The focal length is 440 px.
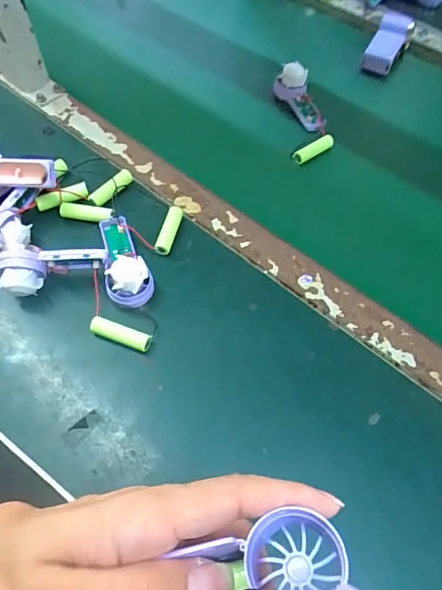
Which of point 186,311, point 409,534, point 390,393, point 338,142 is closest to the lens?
point 409,534

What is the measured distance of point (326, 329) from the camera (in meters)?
0.378

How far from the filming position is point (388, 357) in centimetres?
36.5

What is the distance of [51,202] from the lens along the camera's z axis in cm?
45.0

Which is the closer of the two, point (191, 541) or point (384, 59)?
point (191, 541)

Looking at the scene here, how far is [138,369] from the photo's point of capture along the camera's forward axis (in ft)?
1.179

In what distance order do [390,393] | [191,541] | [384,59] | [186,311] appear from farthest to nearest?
1. [384,59]
2. [186,311]
3. [390,393]
4. [191,541]

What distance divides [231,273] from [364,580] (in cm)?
25.8

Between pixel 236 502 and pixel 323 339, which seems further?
pixel 323 339

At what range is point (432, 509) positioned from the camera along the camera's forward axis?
12.08 inches

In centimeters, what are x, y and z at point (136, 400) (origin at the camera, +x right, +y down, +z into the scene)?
(-6.6, 8.3, 34.3)

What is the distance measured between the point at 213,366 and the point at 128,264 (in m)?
0.111

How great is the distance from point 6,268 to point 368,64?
19.46 inches

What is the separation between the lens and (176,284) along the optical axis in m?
0.402

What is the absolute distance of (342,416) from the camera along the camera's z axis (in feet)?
1.105

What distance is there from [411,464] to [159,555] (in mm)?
223

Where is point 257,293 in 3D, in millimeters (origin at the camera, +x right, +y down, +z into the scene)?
(33, -1, 398)

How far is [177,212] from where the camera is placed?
0.441 m

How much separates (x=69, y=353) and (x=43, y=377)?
0.027 meters

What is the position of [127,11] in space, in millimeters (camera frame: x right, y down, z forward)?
(-145, -438, 696)

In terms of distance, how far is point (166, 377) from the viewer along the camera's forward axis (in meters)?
0.354

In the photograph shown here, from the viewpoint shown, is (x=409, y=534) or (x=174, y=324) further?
(x=174, y=324)

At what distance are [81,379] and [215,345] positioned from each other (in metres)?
0.112
